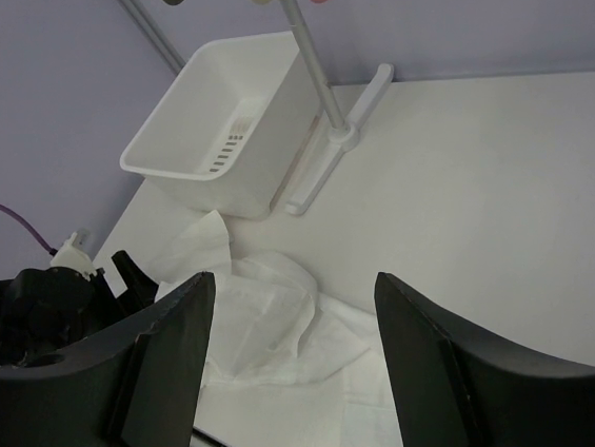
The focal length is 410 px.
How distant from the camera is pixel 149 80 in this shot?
1.007m

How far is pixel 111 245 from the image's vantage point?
904mm

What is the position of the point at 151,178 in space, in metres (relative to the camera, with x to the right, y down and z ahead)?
(-0.260, -0.079, 0.732)

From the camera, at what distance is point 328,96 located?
690mm

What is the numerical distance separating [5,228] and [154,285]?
0.443 meters

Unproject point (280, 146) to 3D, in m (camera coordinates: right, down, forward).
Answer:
(-0.030, -0.135, 0.723)

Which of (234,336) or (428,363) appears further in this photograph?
(234,336)

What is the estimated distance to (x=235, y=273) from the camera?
700 mm

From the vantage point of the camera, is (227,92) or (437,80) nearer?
(437,80)

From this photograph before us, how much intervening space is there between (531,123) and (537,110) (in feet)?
0.100

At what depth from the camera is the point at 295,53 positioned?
70.5cm

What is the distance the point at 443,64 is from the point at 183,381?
31.62 inches

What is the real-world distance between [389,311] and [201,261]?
0.667 meters

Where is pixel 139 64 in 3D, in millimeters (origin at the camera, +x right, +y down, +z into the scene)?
(-377, -378, 978)

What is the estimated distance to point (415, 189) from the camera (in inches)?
26.05

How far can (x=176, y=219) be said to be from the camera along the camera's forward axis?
2.818 feet

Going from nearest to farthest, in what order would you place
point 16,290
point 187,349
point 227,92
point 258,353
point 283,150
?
point 187,349
point 16,290
point 258,353
point 283,150
point 227,92

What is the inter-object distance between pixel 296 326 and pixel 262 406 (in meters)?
0.120

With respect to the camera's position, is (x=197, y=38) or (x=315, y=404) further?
(x=197, y=38)

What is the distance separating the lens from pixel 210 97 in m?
0.898

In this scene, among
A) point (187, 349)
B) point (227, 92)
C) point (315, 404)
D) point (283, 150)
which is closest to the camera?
point (187, 349)

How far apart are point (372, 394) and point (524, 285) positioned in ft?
0.783

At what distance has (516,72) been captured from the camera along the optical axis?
718 mm
